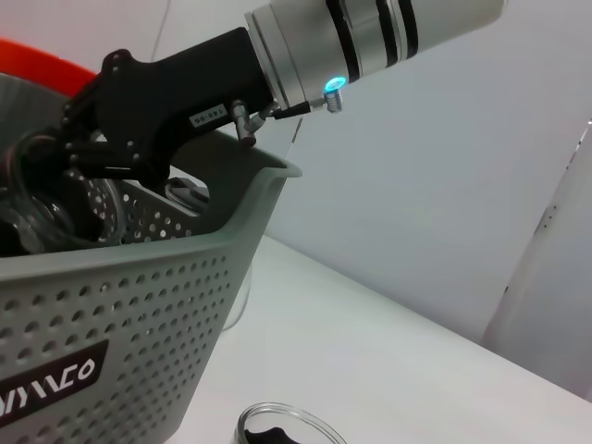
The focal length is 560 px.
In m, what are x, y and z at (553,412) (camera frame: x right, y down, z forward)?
(0.315, 0.223, 0.681)

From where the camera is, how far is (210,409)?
1.376 ft

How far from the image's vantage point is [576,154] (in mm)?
822

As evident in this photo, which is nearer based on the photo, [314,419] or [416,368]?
[314,419]

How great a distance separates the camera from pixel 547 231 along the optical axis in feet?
2.776

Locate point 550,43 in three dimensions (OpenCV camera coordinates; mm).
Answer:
(371, -259, 811)

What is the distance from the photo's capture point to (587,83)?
31.48 inches

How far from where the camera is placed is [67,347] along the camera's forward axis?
0.698ft

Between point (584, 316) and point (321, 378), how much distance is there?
50.6 cm

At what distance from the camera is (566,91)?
809 millimetres

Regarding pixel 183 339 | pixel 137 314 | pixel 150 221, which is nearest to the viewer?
pixel 137 314

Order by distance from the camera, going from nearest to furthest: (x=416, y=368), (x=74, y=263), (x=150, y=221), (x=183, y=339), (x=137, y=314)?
(x=74, y=263)
(x=137, y=314)
(x=183, y=339)
(x=150, y=221)
(x=416, y=368)

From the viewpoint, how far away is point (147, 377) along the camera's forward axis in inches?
11.11

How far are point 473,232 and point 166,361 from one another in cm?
66.6

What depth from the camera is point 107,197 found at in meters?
0.420

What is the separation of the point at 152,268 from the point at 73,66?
0.251m

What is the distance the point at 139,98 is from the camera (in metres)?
0.318

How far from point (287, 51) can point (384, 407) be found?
1.172ft

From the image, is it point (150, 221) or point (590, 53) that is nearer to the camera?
point (150, 221)

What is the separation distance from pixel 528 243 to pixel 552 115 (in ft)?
0.620

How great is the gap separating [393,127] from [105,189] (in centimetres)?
57.3

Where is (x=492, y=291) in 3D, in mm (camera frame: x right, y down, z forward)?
(307, 101, 860)

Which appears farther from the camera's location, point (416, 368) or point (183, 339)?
point (416, 368)
